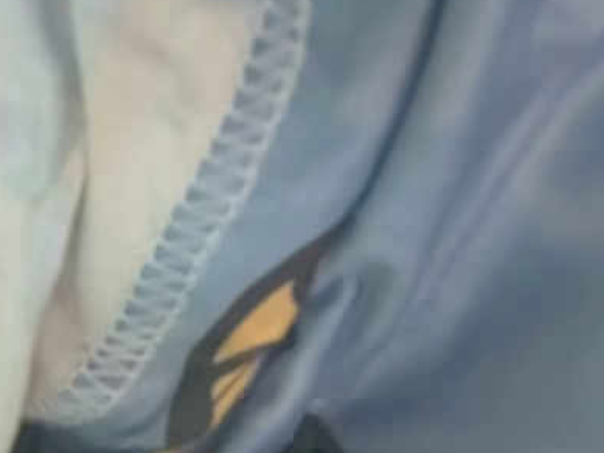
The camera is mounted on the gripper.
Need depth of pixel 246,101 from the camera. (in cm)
6.9 cm

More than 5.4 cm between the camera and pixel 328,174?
yes

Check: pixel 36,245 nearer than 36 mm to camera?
no

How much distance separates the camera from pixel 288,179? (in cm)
7.0 cm

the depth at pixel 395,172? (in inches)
2.9 in

